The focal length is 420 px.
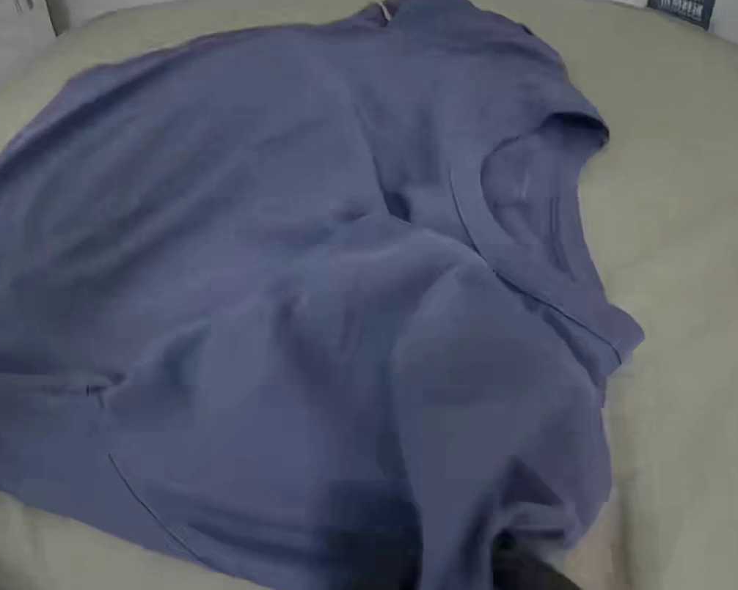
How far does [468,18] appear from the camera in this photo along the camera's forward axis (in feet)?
1.17

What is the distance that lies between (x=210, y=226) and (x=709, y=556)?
0.27 meters

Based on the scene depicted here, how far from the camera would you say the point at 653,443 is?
126mm

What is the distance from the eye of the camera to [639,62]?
1.229ft

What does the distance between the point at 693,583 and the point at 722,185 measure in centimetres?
26.7

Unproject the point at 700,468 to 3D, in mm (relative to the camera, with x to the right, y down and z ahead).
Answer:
(127, 67, 116)

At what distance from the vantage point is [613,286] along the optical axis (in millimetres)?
173

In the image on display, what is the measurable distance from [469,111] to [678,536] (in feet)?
0.84

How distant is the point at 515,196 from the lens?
0.657ft

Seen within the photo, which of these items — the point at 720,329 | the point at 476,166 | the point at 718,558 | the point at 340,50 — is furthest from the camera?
the point at 340,50

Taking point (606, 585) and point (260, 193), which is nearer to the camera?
point (606, 585)

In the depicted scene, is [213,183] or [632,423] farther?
[213,183]

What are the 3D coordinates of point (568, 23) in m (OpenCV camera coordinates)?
(0.259, -0.408, 0.479)

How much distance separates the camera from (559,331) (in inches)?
5.75

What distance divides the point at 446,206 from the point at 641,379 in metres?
0.12

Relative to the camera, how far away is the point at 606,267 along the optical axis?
180 mm

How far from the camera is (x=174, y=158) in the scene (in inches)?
9.64

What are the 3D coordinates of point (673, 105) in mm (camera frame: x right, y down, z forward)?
(276, -195, 299)

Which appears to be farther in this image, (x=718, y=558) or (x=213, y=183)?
(x=213, y=183)

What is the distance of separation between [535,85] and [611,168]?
0.10 metres

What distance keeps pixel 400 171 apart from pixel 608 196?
0.12 metres

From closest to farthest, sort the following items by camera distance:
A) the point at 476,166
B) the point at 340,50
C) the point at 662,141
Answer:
the point at 476,166 → the point at 662,141 → the point at 340,50

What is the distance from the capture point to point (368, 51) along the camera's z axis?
12.46 inches
